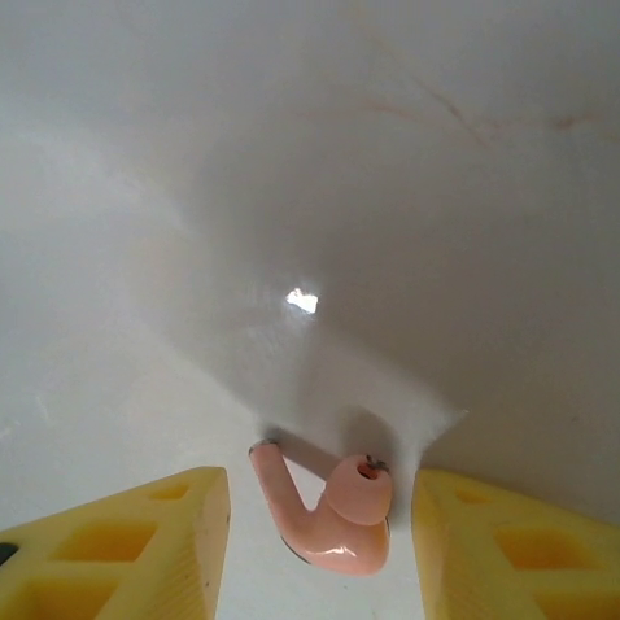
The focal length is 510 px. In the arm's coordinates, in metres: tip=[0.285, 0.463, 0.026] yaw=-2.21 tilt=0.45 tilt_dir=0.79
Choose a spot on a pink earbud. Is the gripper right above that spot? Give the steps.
Pink earbud: at (340, 536)
Where the gripper would land: (321, 491)
Offset right in the picture ≈ 0.006 m
Offset up in the picture ≈ -0.003 m
Picture right, in the arm's axes = (cos(yaw), sin(yaw)) = (cos(-2.21), sin(-2.21)) = (-0.597, -0.803)
Picture up, in the arm's axes = (-sin(yaw), cos(yaw)) = (0.803, -0.597)
Move = offset right × picture right + offset up × picture up = 0.006 × (-0.597, -0.803) + (-0.003) × (0.803, -0.597) = (-0.006, -0.003) m
Goal = tip + move = (0.285, 0.463) + (-0.006, -0.003) = (0.279, 0.460) m
Length of the move = √((-0.006)² + (-0.003)²) = 0.007 m
Lined up (within 0.02 m)? 0.007 < 0.02, so yes
